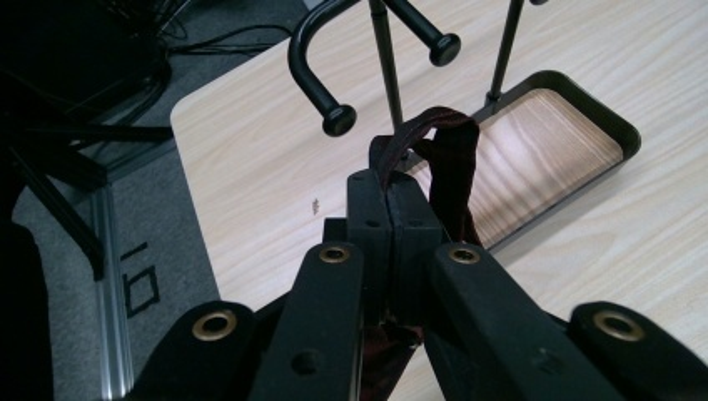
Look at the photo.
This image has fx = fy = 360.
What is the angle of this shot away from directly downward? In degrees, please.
About 27 degrees.
